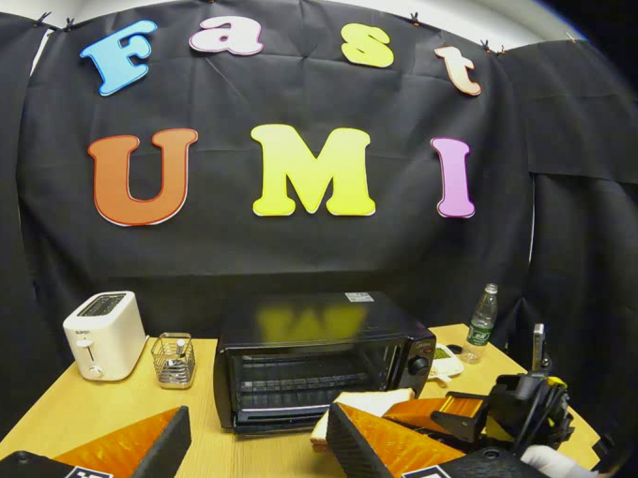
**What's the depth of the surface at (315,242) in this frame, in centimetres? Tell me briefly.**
The surface at (315,242) sits 83.1cm from the camera.

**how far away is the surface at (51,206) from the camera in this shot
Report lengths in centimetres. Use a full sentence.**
The distance from the camera to the surface at (51,206) comes out to 60.0cm.

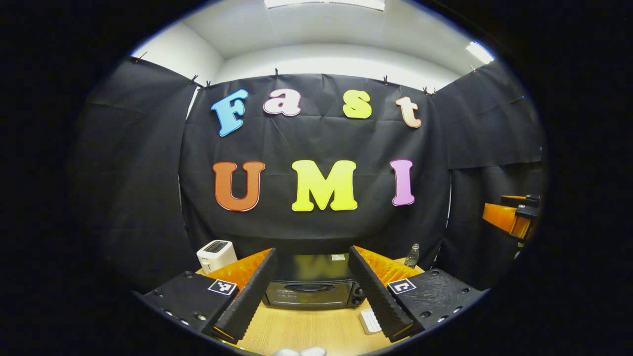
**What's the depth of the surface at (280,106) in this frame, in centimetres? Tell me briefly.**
The surface at (280,106) sits 84.7cm from the camera.

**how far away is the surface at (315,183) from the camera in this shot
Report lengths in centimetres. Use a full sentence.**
The distance from the camera to the surface at (315,183) comes out to 84.1cm.

